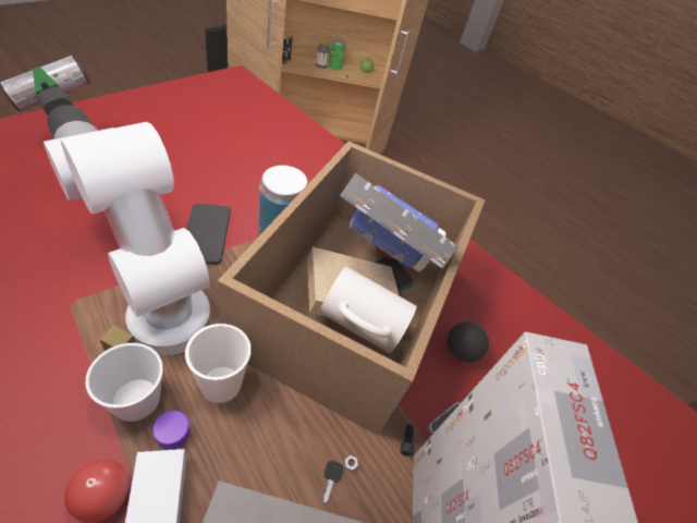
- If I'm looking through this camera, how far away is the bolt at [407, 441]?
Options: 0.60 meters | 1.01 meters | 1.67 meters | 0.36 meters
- 0.60 meters
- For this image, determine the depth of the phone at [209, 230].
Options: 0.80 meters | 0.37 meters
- 0.80 meters
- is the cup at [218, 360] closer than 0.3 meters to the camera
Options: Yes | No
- No
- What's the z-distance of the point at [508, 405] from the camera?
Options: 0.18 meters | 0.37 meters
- 0.37 meters
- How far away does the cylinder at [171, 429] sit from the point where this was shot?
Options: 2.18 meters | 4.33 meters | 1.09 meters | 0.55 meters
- 0.55 meters
